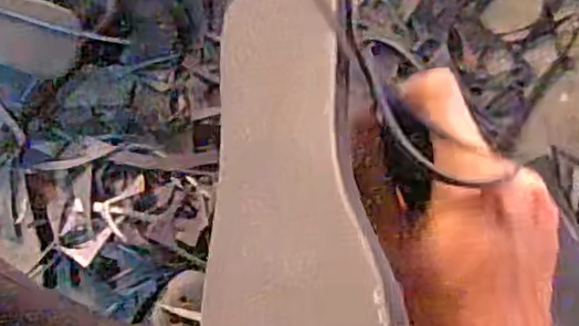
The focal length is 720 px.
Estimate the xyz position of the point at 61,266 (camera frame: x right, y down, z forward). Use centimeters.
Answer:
(-21.2, 9.6, 64.2)

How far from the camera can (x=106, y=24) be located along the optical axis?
68.3 centimetres

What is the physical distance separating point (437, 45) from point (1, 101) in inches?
16.16

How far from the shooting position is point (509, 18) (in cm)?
71.8

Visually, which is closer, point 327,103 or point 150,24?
point 327,103

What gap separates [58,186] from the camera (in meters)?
0.67

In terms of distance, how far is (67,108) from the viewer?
2.219 feet

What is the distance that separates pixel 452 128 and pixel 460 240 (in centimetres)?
4.8

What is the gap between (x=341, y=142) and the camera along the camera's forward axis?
0.30m

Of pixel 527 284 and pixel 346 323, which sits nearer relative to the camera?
pixel 346 323

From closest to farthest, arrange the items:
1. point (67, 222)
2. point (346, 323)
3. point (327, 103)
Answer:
point (346, 323)
point (327, 103)
point (67, 222)

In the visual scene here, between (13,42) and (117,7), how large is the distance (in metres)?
0.10

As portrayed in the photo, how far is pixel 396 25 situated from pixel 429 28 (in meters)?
0.03

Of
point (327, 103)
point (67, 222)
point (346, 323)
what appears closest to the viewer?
point (346, 323)

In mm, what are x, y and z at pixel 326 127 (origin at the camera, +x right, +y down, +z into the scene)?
(14, -14, 298)

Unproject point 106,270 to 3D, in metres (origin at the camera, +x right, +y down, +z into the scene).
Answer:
(-0.164, 0.096, 0.627)

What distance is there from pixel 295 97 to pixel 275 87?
0.041ft

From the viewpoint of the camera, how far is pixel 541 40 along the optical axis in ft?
2.34

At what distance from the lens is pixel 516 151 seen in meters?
0.70

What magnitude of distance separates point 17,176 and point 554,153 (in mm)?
496

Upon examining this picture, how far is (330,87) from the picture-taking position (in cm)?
30.5

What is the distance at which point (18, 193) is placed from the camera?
0.66 m
